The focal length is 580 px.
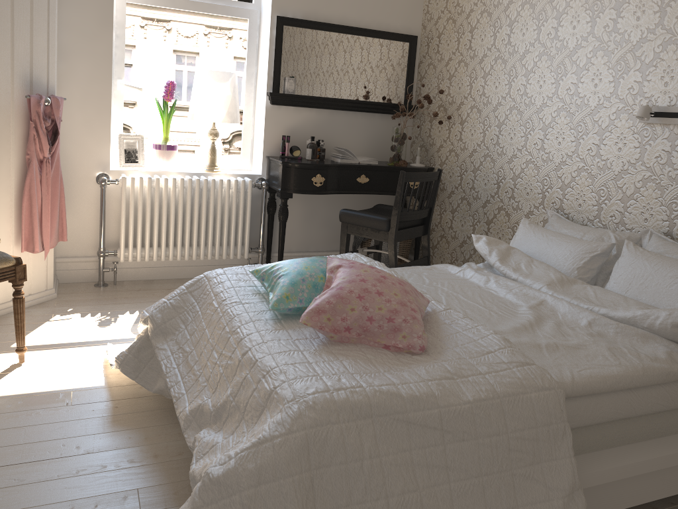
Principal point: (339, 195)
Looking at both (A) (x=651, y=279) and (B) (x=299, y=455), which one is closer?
(B) (x=299, y=455)

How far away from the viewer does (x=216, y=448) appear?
4.65 ft

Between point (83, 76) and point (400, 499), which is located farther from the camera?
point (83, 76)

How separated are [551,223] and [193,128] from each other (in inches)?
93.6

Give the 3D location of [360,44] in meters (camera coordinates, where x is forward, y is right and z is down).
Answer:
(4.05, 0.15, -1.05)

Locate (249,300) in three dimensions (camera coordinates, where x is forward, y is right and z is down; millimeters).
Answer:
(1929, -296, 346)

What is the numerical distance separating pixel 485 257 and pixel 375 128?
5.90 ft

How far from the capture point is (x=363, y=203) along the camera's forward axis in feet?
14.0

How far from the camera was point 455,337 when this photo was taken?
1.68m

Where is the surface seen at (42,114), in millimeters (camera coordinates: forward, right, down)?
(2950, -1499, -407)

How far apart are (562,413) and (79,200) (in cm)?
300

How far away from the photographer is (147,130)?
12.6 ft

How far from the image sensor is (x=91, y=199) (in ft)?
11.6

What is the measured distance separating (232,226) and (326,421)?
102 inches

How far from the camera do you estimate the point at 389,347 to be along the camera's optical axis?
160 centimetres

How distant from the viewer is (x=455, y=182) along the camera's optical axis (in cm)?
381

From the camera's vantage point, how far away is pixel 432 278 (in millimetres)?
2456

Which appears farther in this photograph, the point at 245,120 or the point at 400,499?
the point at 245,120

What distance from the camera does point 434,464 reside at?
131cm

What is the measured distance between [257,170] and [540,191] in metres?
1.88

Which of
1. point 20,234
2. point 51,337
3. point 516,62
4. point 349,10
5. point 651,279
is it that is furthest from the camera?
point 349,10

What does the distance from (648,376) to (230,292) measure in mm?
1309

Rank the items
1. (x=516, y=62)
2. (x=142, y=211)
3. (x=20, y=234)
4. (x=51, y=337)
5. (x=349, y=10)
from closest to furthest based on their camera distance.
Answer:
(x=51, y=337), (x=20, y=234), (x=516, y=62), (x=142, y=211), (x=349, y=10)
